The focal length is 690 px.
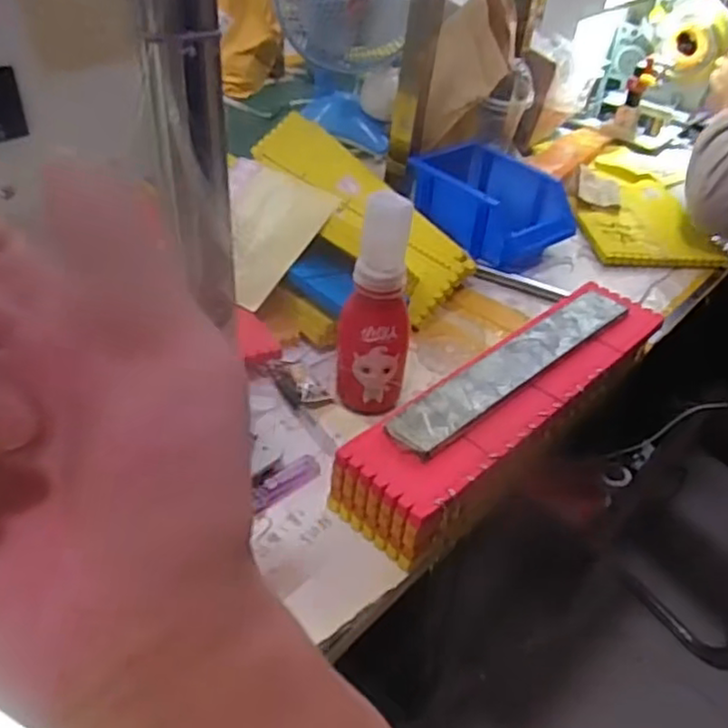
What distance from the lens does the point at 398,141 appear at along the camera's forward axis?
86.0cm

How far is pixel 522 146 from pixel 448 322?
45.6 centimetres

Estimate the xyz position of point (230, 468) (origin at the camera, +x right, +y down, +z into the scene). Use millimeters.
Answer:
(-34, 27, 177)

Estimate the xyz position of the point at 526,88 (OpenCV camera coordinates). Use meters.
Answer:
(0.221, -0.375, 0.939)

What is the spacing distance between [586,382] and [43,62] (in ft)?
1.45

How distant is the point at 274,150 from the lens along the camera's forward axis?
0.92 m

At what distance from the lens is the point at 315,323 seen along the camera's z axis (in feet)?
2.15

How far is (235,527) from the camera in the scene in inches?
7.06

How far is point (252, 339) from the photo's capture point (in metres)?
0.60

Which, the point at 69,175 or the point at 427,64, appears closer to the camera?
the point at 69,175

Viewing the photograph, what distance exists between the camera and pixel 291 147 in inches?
35.96

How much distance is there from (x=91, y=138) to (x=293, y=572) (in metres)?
0.31

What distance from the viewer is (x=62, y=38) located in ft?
1.33

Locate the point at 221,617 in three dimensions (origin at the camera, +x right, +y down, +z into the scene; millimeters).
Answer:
(-36, 64, 175)

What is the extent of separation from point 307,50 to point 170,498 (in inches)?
37.61

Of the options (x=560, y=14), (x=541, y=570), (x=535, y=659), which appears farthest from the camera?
(x=535, y=659)

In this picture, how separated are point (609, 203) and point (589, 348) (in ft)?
1.34

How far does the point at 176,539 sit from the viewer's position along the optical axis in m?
0.17

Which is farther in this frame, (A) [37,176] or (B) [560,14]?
(B) [560,14]

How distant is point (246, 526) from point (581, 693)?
1276 mm

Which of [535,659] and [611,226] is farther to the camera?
[535,659]

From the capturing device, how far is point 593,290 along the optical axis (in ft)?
2.23

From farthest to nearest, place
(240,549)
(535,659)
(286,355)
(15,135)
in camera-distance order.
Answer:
(535,659)
(286,355)
(15,135)
(240,549)
